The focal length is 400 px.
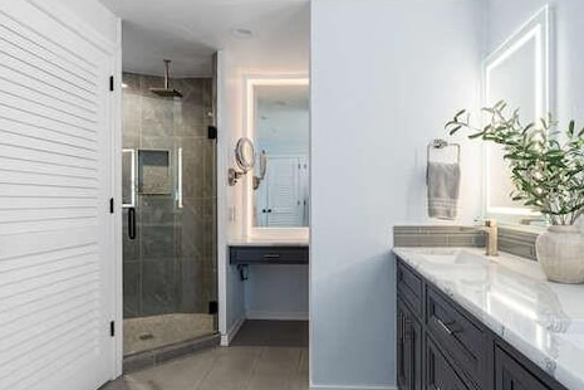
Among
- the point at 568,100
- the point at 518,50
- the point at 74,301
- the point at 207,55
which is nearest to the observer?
the point at 568,100

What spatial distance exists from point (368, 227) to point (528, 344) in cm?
154

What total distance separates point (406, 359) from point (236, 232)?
203cm

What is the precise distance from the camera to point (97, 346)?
2435 millimetres

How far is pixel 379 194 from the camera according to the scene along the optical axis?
90.0 inches

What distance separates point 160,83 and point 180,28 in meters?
1.26

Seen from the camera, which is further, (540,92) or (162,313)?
(162,313)

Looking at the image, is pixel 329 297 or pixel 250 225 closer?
pixel 329 297

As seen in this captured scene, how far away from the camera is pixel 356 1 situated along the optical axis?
2331 millimetres

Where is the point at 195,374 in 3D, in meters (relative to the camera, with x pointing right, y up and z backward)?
(-0.63, -1.18, -2.66)

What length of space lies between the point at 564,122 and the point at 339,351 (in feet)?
5.35

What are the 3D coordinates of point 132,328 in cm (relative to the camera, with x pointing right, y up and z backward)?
(-139, -117, -357)

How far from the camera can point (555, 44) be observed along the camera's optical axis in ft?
5.26

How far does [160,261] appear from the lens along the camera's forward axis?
391 cm

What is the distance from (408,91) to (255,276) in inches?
93.2

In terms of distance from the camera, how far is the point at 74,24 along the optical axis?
87.9 inches

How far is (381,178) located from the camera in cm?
229

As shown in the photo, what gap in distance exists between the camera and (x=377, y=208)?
2285mm

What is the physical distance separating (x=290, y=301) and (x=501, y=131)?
2767 millimetres

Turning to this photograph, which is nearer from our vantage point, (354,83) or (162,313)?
(354,83)

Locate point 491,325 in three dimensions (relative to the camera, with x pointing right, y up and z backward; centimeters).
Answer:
(47, -31, -92)

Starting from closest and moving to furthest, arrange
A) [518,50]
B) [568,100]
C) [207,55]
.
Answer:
[568,100] < [518,50] < [207,55]

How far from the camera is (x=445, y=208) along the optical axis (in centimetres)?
214
